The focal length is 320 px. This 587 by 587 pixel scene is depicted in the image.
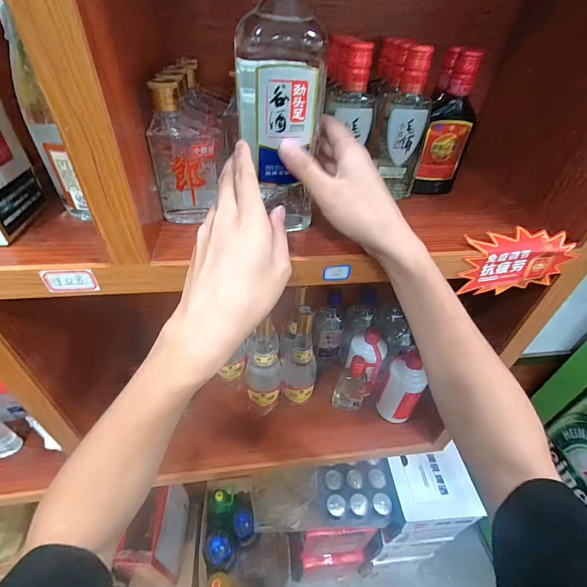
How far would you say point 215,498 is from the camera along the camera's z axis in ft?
3.98

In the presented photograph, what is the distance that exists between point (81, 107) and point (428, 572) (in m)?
1.72

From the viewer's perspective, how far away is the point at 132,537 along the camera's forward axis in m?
1.05

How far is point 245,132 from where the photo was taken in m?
0.28

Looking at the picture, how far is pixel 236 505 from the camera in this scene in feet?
4.10

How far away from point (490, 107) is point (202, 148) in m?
0.43

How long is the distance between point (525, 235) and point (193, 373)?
1.190 ft

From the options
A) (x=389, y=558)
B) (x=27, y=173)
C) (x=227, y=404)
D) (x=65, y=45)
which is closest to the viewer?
(x=65, y=45)

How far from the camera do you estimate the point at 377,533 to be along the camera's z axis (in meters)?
1.09

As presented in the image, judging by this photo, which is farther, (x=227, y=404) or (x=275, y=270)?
(x=227, y=404)

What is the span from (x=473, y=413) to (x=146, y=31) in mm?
512

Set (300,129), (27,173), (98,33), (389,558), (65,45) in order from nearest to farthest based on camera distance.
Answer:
(65,45)
(98,33)
(300,129)
(27,173)
(389,558)

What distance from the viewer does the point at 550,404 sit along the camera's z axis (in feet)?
3.43

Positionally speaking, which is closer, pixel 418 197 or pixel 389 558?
pixel 418 197

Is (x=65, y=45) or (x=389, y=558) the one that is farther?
(x=389, y=558)

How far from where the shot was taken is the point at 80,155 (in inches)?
8.99

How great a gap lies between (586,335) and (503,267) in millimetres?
857

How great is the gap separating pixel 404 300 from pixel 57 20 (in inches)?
12.23

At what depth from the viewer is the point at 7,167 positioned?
11.95 inches

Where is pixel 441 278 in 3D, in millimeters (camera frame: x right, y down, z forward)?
(131, -13, 287)

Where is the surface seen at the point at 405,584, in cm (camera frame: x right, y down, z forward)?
(44.0, 114.3, 127.3)

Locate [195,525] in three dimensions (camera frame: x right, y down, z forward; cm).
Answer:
(-38.7, 91.4, 127.9)

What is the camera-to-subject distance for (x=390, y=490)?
94.2cm
